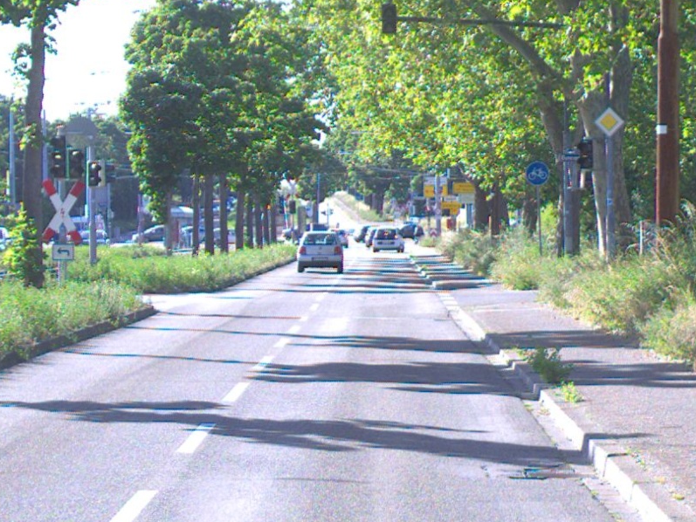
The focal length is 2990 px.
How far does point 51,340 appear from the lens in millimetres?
35888

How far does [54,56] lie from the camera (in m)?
48.4

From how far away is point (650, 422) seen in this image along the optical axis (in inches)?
883

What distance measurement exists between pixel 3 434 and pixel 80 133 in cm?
3520

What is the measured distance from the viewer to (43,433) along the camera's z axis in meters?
21.7

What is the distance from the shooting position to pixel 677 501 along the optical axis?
52.8 feet

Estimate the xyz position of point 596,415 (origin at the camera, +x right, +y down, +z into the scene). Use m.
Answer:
(1.95, 1.21, 23.50)

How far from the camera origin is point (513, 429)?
23.2m

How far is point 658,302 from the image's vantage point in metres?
37.9

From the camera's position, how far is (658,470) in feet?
59.7

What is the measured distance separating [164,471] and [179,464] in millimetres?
634

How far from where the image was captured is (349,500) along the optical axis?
16813mm

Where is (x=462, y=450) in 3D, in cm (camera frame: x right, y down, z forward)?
(80, 131, 2075)

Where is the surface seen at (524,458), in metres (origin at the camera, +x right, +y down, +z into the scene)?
(1.21, 1.35, 20.51)

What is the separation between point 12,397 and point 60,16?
2218 cm
